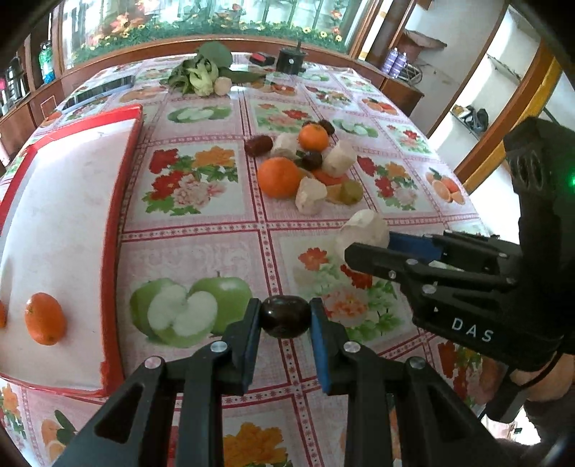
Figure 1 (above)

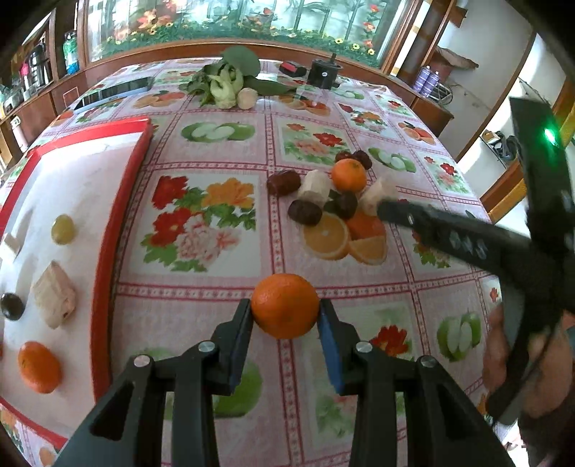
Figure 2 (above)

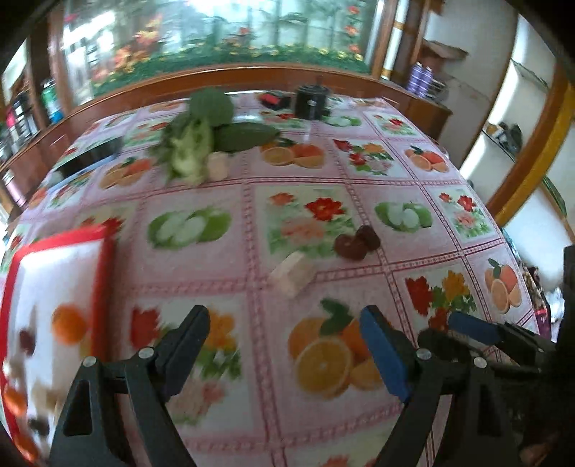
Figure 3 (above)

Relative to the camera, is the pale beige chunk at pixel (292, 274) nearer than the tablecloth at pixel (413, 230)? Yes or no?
Yes.
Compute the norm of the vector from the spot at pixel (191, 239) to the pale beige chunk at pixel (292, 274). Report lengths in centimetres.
In the real scene, the spot at pixel (191, 239) and the pale beige chunk at pixel (292, 274) are separated by 9.8 centimeters, point to point.
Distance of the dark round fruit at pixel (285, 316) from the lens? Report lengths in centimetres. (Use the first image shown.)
The range from the camera to the dark round fruit at pixel (285, 316) is 10.7 centimeters.
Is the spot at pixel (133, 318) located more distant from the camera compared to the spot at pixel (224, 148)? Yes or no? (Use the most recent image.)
No.
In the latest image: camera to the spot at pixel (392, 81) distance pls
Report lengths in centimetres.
From the lens, the spot at pixel (392, 81) is about 102.0 centimeters away.
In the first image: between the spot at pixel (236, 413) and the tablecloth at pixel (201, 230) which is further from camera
Of the spot at pixel (236, 413) and the tablecloth at pixel (201, 230), the one sitting further away is the tablecloth at pixel (201, 230).
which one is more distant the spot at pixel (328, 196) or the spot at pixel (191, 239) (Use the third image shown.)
Between the spot at pixel (328, 196) and the spot at pixel (191, 239), the one lying at greater depth is the spot at pixel (328, 196).
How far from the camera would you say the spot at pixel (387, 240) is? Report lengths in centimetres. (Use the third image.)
Looking through the camera, the spot at pixel (387, 240) is about 20.8 centimeters away.
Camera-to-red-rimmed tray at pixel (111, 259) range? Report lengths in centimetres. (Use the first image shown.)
The camera depth at the red-rimmed tray at pixel (111, 259) is 11.6 centimeters.
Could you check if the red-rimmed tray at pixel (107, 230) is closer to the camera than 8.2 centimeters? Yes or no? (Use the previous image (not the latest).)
No.
